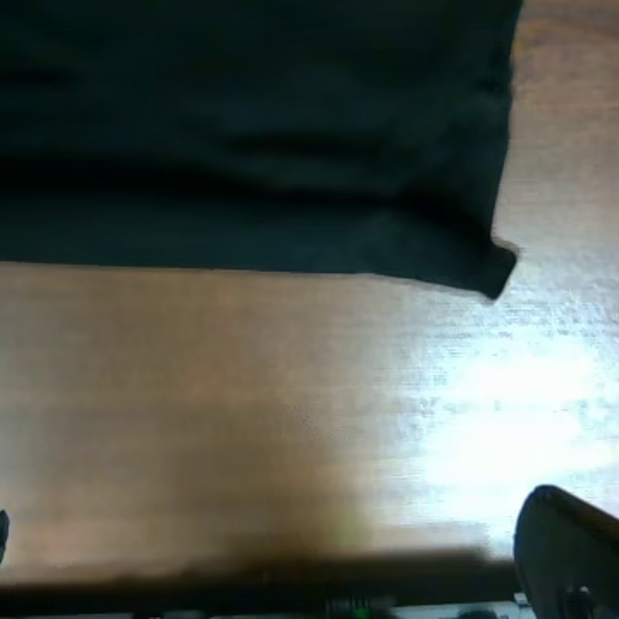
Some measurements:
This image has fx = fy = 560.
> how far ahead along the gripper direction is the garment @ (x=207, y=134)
About 202 millimeters.
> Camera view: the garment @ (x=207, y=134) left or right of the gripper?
Left.
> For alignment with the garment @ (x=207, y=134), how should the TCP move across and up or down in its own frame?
Left: 25 millimeters, up: 36 millimeters.
